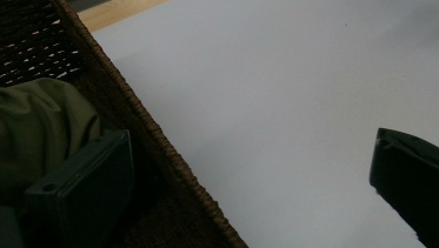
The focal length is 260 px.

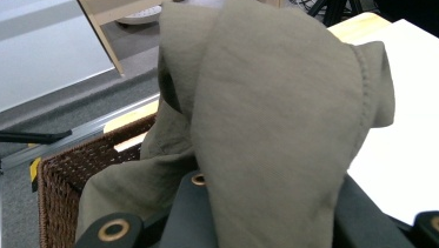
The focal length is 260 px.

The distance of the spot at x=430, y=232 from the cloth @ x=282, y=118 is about 4.6 cm.
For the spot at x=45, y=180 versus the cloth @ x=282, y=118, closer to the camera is the cloth @ x=282, y=118.
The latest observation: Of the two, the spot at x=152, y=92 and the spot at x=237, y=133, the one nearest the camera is the spot at x=237, y=133.
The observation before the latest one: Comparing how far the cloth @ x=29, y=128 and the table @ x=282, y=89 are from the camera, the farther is the table.
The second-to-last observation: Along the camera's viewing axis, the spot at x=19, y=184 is 15.1 cm out.
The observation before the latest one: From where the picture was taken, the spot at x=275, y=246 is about 21.8 cm away.
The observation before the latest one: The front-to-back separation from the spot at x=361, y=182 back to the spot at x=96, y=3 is 124.8 cm.
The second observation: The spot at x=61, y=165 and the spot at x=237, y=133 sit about 38.5 cm from each other.
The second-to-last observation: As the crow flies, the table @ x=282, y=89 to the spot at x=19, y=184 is 26.9 cm.
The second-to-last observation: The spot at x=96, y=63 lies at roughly 20.9 cm from the camera.
